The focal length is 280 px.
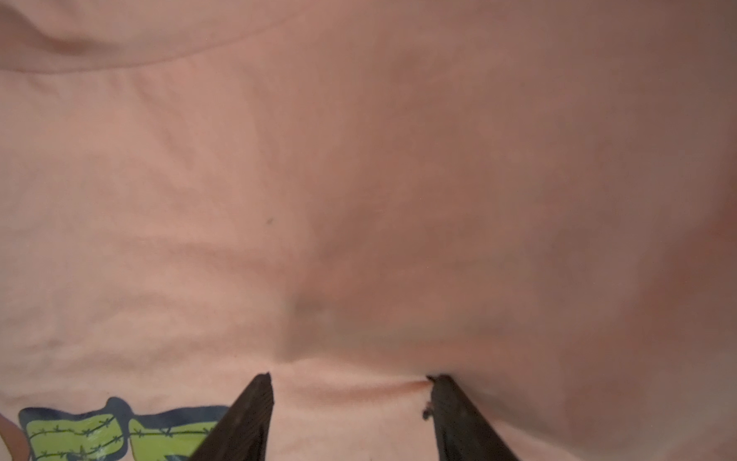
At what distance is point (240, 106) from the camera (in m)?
0.087

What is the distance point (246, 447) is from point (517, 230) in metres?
0.092

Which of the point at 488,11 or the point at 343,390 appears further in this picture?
the point at 343,390

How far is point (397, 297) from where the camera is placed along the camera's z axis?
0.093 meters

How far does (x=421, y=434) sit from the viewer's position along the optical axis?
10.2 cm

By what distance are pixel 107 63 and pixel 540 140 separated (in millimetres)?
137

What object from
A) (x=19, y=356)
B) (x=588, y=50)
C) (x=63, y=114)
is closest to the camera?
(x=588, y=50)

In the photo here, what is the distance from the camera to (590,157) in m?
0.078

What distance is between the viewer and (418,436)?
10.2cm

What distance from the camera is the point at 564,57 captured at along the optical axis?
74 millimetres

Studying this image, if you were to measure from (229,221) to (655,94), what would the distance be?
123 mm

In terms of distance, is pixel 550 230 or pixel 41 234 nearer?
pixel 550 230

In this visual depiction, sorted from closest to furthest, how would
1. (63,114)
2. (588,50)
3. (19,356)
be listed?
(588,50), (63,114), (19,356)

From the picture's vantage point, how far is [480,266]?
0.089 meters

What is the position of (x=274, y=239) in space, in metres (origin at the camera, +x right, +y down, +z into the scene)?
(-0.033, 0.003, 0.095)

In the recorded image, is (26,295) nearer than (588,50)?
No

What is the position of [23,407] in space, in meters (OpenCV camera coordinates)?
(-0.179, 0.086, 0.133)

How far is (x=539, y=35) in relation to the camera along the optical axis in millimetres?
74

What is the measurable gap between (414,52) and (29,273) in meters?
0.170

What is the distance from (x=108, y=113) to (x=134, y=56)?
0.069 ft

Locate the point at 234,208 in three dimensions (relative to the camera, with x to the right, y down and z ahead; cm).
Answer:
(-4.7, -0.7, 9.4)

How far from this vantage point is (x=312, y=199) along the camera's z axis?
0.091 metres

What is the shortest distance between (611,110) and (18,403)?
0.274 metres
